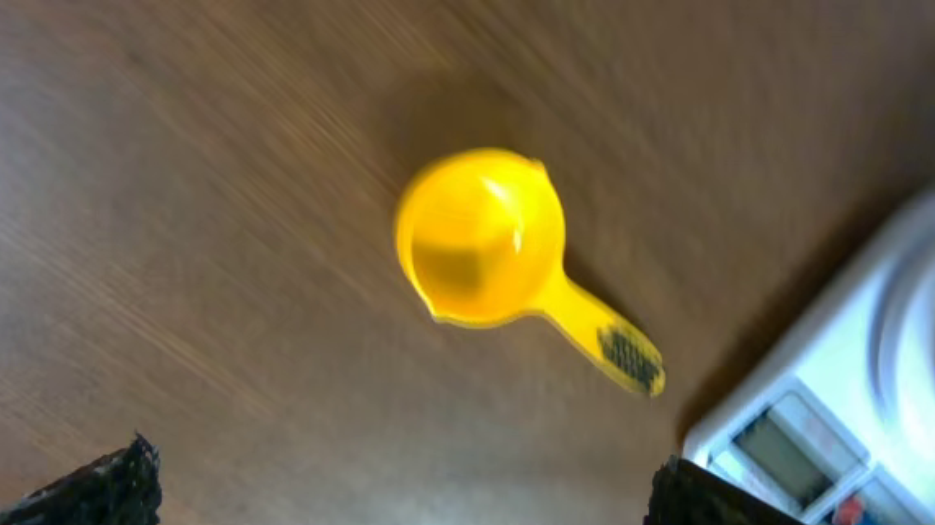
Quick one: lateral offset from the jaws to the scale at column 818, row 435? 195 mm to the right
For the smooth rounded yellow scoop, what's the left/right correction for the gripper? 29 mm to the right
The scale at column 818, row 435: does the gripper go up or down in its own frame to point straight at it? down
